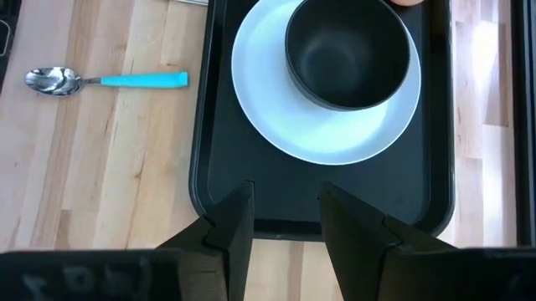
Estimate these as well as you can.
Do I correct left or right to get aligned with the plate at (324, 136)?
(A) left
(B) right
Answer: (B) right
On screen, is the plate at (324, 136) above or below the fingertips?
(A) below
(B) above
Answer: (B) above
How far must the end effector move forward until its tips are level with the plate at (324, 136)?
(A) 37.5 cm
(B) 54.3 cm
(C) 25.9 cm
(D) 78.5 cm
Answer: (C) 25.9 cm
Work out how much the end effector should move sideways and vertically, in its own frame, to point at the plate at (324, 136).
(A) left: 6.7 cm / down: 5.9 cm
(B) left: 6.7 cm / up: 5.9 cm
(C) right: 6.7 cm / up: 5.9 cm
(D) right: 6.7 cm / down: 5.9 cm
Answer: (D) right: 6.7 cm / down: 5.9 cm
